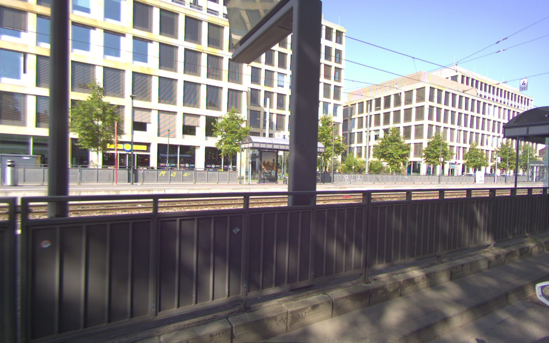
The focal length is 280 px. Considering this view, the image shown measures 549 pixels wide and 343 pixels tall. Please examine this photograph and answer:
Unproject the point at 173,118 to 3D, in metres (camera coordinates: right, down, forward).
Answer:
(-12.21, -6.27, 33.45)

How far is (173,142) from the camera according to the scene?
33.5m

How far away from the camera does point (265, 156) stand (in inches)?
758

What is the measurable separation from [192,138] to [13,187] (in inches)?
976

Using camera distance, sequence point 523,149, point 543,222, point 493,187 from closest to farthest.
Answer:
point 543,222 → point 493,187 → point 523,149

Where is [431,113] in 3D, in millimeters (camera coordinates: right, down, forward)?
(32814, -12325, 59692)

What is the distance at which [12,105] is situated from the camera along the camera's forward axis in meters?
26.4

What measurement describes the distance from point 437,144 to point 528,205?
49.8 meters

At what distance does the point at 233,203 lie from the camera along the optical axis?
1109 cm

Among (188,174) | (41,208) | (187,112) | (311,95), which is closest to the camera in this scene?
(311,95)

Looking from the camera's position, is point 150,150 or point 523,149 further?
point 523,149

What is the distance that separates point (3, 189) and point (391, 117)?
67643mm

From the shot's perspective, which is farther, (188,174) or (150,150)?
(150,150)

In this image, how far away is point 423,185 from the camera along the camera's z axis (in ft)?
70.7

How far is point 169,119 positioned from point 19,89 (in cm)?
1344

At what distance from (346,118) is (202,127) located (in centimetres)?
5171

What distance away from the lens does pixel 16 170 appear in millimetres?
12819

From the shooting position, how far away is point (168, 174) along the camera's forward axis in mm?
16221

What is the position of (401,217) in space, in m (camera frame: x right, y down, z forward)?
(1.48, 0.50, 3.35)

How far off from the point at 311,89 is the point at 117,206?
28.2 ft

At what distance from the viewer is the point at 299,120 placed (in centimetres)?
270

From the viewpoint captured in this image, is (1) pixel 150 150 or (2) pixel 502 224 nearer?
(2) pixel 502 224

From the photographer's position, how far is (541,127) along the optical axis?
25.2 ft
